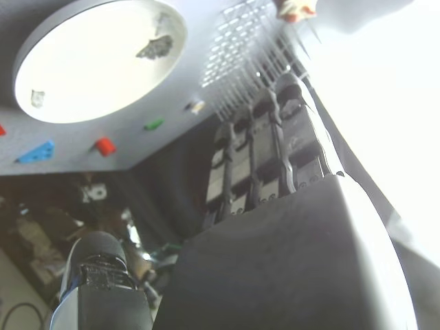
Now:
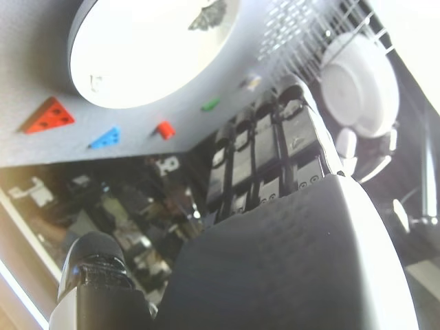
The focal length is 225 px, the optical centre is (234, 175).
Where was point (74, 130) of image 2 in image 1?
[3, 143]
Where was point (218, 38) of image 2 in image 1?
[164, 67]
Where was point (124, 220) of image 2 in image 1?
[45, 248]
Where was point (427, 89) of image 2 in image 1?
[337, 123]
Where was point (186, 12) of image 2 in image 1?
[135, 41]
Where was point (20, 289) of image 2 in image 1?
out of view
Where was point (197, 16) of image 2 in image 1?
[145, 47]
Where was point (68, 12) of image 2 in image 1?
[18, 31]
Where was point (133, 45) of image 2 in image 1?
[80, 65]
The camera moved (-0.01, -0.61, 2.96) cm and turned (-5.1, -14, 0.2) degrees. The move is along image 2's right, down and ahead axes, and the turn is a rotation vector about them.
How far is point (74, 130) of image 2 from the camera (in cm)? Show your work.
Match in image 1: (3, 143)
Lens distortion: too large to triangulate
Depth ≈ 30.1 cm
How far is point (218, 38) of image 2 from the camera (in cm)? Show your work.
Match in image 1: (164, 67)
Lens distortion: small
Corrected for the turn = (164, 67) rotated by (5.1, 14, -0.2) degrees = (219, 47)
Shift in y = 47 - 38 = 9 px, too small to triangulate
Depth ≈ 27.7 cm
